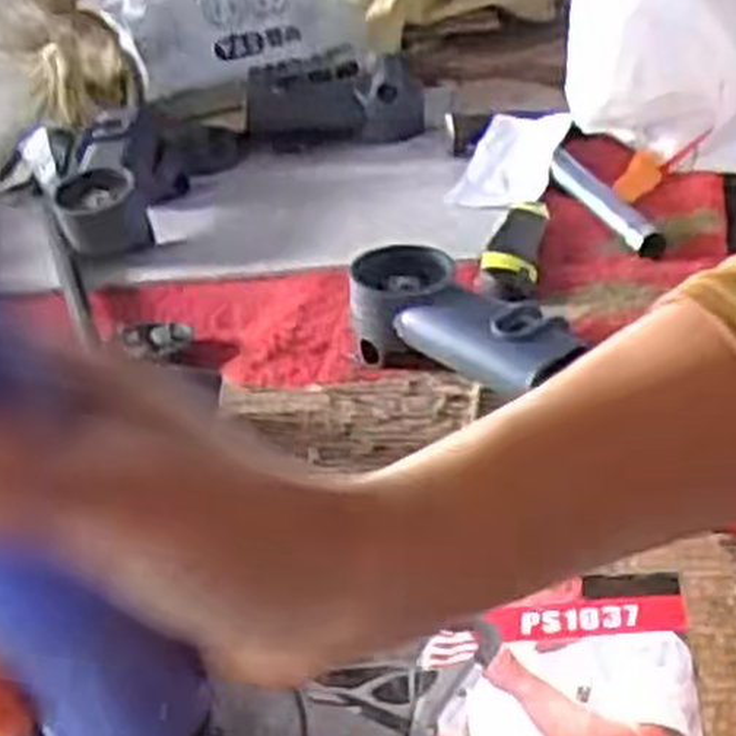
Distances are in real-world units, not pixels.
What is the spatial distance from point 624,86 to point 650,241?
114 mm

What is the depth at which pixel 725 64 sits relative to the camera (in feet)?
2.779

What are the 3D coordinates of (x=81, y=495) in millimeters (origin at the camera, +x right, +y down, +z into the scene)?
(-55, 25, 221)

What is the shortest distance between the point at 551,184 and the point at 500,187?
0.043 metres

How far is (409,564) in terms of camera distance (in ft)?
0.830

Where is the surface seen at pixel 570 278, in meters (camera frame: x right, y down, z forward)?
(0.144, -0.063, 0.786)

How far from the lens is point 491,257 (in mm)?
787

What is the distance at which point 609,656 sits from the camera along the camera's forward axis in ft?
1.478

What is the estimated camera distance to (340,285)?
815mm

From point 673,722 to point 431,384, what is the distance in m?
0.296

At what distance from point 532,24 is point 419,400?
0.725m

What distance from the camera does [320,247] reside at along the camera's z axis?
919 millimetres

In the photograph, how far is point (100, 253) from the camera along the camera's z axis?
0.907 metres

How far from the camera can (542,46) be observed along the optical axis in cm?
121.3

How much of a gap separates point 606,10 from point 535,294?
19.8cm

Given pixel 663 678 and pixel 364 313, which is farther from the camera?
pixel 364 313

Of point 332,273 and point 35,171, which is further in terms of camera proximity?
point 35,171

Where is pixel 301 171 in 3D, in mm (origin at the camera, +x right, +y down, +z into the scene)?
(-57, -176, 1037)

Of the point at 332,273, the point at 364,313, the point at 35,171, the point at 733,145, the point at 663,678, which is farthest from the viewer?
the point at 35,171

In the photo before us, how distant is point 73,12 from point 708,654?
0.882m

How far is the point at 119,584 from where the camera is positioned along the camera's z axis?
0.751ft

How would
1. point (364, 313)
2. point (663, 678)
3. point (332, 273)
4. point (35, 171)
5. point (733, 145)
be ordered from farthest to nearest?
point (35, 171) → point (733, 145) → point (332, 273) → point (364, 313) → point (663, 678)
